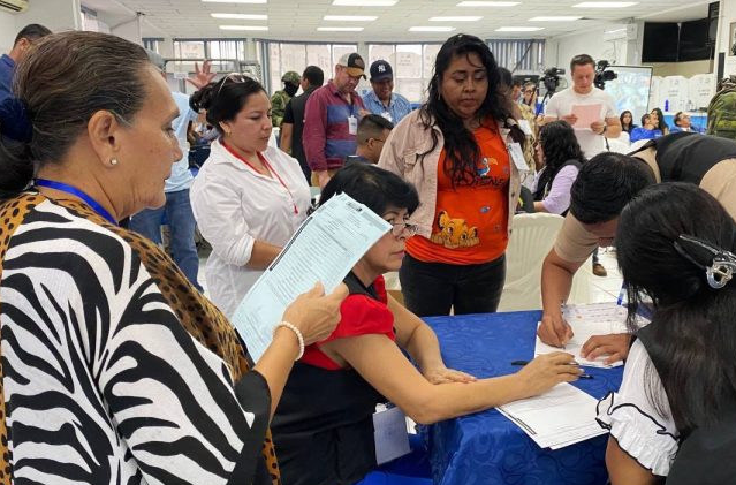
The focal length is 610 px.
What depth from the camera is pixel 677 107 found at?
10837 millimetres

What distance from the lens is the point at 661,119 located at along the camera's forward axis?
24.7 feet

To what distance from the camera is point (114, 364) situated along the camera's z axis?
26.1 inches

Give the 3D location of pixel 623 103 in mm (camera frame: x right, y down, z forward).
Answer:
(4211, -2292, 9945)

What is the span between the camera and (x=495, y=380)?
1171mm

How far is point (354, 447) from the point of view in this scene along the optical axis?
50.6 inches

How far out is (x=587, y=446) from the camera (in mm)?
1109

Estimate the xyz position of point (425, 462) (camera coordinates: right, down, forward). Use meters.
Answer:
(0.14, 0.53, 1.45)

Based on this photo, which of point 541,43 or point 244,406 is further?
point 541,43

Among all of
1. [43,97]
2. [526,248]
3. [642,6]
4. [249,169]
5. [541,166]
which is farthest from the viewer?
[642,6]

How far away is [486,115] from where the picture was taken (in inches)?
84.8

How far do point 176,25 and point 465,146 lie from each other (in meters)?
12.7

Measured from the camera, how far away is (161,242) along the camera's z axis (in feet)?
14.6

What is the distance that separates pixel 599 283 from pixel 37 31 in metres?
3.90

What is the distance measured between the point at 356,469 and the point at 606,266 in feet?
13.6

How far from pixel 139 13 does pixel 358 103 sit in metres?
8.77

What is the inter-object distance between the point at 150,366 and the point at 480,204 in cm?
154

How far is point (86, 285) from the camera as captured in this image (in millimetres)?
660

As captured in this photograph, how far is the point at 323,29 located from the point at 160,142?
1358cm

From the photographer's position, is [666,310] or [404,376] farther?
[404,376]

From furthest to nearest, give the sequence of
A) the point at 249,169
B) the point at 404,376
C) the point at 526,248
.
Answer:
1. the point at 526,248
2. the point at 249,169
3. the point at 404,376

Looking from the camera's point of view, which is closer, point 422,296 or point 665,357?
point 665,357

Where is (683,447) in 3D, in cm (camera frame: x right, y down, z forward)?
(47, 30, 88)
